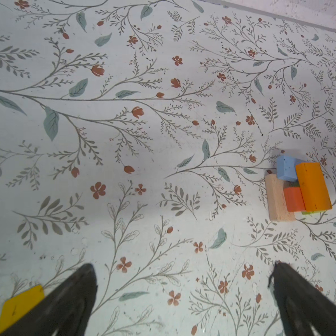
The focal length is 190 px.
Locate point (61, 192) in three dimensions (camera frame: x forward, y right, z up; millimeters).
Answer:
(215, -111, -24)

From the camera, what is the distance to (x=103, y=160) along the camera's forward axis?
0.231 meters

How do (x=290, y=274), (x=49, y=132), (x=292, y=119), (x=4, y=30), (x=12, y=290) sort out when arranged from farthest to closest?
1. (x=292, y=119)
2. (x=4, y=30)
3. (x=49, y=132)
4. (x=12, y=290)
5. (x=290, y=274)

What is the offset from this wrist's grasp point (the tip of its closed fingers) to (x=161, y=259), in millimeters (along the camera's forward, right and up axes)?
(117, -15, -44)

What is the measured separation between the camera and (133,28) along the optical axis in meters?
0.295

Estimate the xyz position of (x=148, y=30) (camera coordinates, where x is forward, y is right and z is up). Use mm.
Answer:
(299, -28, 202)

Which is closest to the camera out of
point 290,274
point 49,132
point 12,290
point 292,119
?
point 290,274

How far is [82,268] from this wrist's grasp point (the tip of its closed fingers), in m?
0.051

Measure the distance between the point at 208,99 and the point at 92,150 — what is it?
17.6 centimetres

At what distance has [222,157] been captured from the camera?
26.0cm

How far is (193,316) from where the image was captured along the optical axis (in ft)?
0.659

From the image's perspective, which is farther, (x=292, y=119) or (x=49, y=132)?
(x=292, y=119)

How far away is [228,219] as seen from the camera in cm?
23.6

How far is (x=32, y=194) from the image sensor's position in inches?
8.27

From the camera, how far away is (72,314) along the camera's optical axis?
0.086m

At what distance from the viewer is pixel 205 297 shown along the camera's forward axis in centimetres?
20.7

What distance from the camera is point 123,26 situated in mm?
292

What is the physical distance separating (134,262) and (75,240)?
0.210ft

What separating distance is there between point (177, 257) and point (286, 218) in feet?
0.492

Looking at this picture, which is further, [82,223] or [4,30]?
[4,30]

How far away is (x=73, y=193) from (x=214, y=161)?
0.567 ft

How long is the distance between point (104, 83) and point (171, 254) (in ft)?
0.714

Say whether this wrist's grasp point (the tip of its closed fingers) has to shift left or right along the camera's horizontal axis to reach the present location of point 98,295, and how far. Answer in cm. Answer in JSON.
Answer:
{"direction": "left", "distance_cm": 7.5}

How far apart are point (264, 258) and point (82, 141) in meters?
0.261

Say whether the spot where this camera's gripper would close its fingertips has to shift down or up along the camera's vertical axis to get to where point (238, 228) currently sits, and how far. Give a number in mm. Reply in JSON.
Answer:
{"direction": "down", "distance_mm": 22}

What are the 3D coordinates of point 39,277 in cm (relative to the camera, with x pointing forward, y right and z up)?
(19.1, -11.8, -9.6)

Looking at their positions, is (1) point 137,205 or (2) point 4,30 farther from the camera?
(2) point 4,30
